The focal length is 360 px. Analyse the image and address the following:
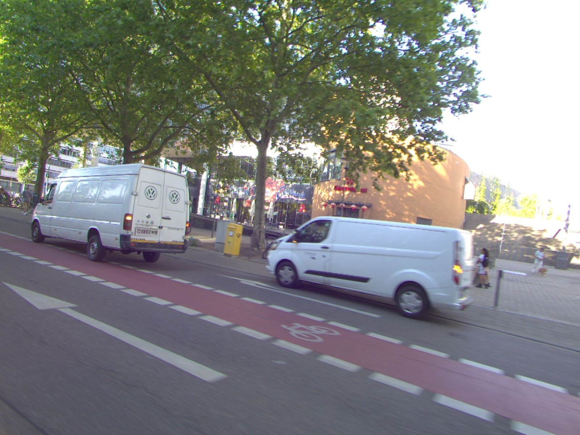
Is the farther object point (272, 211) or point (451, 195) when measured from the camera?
point (272, 211)

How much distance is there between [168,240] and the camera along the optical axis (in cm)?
948

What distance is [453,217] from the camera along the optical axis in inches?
1640

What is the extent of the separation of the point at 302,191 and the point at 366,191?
41.9 ft

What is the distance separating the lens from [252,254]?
16.3 m

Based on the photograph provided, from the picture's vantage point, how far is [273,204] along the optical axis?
48.0 metres

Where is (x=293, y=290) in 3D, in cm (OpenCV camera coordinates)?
(11, 182, 921)

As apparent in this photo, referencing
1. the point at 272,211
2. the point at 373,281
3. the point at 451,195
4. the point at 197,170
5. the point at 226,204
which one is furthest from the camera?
the point at 226,204

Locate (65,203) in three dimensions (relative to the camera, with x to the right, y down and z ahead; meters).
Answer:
(-6.72, -0.39, 10.89)

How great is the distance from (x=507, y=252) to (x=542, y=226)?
16.6m

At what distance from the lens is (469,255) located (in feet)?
24.8

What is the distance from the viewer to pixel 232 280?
966cm

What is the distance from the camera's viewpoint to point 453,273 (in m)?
7.23

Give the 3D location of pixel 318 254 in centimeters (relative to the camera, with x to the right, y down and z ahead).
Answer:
(71, 89, 895)

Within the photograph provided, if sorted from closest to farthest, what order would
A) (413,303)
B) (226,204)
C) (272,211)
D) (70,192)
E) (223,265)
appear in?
(413,303)
(70,192)
(223,265)
(272,211)
(226,204)

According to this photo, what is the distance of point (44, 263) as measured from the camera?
849cm

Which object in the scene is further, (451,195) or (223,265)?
(451,195)

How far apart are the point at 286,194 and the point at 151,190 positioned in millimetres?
39793

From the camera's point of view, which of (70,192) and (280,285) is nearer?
(280,285)

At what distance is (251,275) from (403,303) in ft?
16.9

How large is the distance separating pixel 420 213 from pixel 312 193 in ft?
47.3

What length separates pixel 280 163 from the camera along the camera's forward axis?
20.4 metres

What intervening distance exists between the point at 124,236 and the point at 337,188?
100.0 ft
